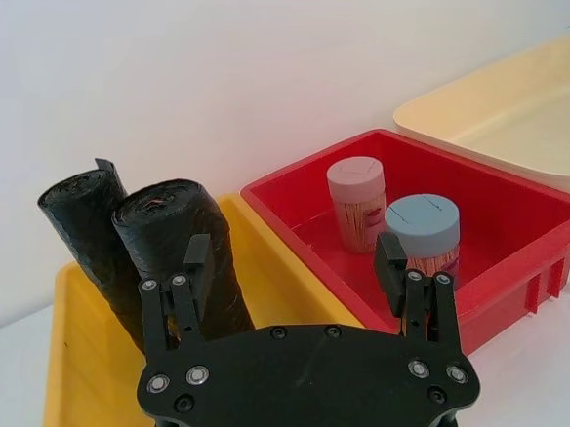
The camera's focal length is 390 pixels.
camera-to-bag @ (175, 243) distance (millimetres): 188
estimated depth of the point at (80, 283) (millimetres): 352
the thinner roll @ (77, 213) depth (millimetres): 234
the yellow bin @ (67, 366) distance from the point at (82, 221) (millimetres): 102
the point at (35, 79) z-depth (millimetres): 356
